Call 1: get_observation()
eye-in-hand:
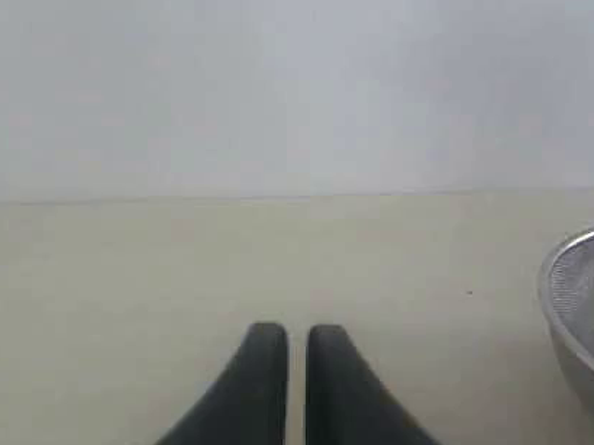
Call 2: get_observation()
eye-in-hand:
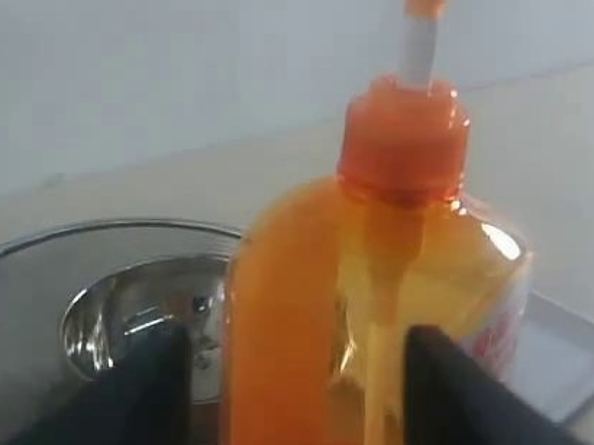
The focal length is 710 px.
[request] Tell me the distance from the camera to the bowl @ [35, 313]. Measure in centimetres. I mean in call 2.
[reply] 41.1 cm
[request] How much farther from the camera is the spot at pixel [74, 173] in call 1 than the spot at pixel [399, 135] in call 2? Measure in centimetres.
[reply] 50.9 cm
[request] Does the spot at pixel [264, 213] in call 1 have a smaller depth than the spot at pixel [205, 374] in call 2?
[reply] no
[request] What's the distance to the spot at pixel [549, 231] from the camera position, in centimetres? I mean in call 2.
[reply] 64.5 cm
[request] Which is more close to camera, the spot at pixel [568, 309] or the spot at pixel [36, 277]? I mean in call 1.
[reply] the spot at pixel [568, 309]
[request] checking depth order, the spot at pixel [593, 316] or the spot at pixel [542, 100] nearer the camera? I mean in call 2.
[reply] the spot at pixel [593, 316]
